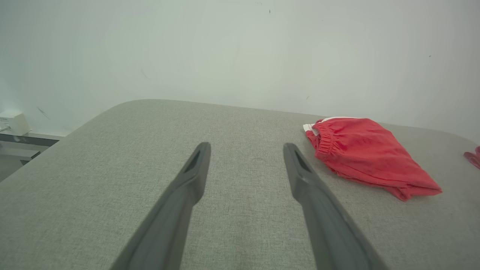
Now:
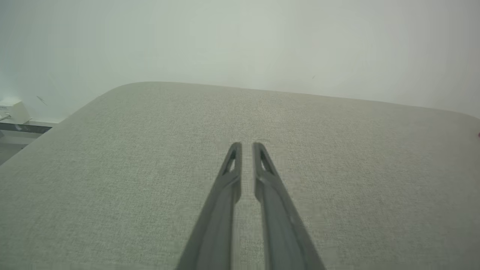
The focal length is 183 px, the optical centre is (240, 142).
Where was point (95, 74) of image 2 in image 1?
[98, 90]
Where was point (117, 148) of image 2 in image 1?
[121, 165]
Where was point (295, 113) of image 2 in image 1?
[289, 133]
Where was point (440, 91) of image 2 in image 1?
[428, 111]
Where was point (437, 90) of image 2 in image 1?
[425, 111]
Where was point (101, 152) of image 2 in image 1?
[105, 168]
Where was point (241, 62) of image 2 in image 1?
[239, 82]
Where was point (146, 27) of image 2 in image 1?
[150, 48]
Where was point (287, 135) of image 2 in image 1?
[282, 154]
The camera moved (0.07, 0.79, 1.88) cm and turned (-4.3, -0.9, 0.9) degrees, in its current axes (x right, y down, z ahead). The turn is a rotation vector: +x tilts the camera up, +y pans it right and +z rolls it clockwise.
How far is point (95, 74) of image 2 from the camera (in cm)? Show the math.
In image 1: (98, 90)
Lens distortion: too large to triangulate
Depth: about 61.7 cm
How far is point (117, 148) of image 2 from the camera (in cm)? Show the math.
In image 1: (121, 165)
Lens distortion: small
Corrected for the turn = (121, 165) rotated by (4.3, 0.9, -0.9) degrees = (126, 153)
Disparity in x = 126 - 117 = 9 px, too small to triangulate
Depth: about 24.8 cm
